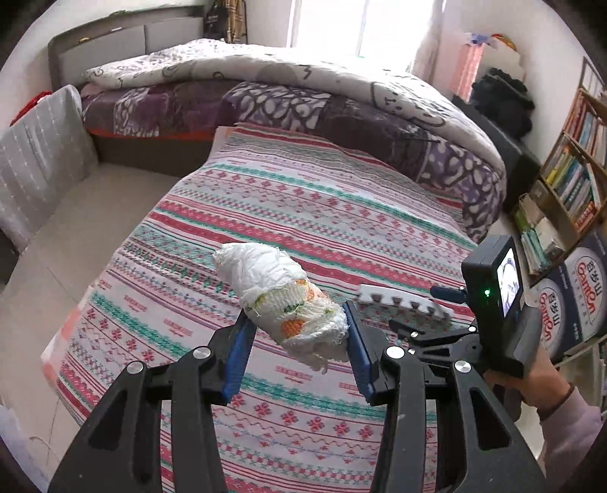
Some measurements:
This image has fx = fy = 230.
distance camera to the spot at (426, 91) = 83.6 centimetres
range offset the spot at (357, 158) behind the spot at (266, 338) = 23.7 centimetres
the spot at (382, 418) or the spot at (99, 247) farther away = The spot at (99, 247)
the spot at (357, 158) ↔ the spot at (426, 91) distance = 85.6 centimetres
the spot at (110, 210) depth from viewpoint = 69.1 centimetres
depth at the spot at (149, 113) = 56.5 centimetres
